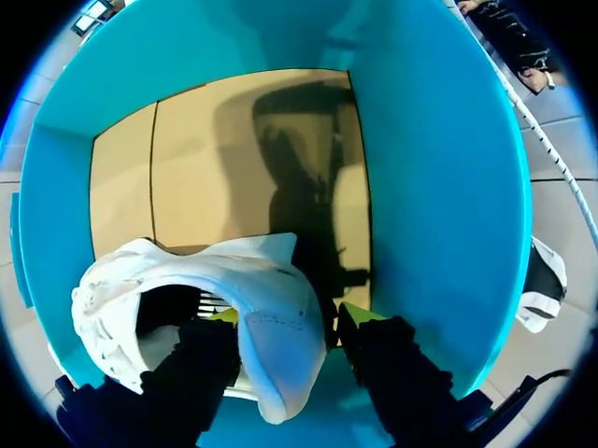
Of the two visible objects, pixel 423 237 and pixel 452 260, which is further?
pixel 423 237

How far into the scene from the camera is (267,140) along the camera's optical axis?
6.19 inches

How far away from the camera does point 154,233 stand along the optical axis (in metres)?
0.163

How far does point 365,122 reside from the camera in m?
0.143

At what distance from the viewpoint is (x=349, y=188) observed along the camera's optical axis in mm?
160

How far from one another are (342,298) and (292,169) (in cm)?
12.1

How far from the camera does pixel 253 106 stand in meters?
0.154

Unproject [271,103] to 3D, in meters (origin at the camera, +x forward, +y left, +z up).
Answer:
(0.154, 0.024, 0.115)

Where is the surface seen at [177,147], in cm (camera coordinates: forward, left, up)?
(15.7, 11.7, 7.9)

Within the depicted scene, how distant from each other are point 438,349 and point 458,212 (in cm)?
6.8

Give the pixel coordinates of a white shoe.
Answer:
[266, 285]

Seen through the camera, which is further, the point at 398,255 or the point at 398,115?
the point at 398,255

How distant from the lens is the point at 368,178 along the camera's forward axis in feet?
0.521

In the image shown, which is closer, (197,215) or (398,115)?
(398,115)

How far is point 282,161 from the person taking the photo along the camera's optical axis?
0.521 ft

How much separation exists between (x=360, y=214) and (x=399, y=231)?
50mm

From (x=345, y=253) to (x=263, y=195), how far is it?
85mm

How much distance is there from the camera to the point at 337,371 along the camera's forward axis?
0.137m
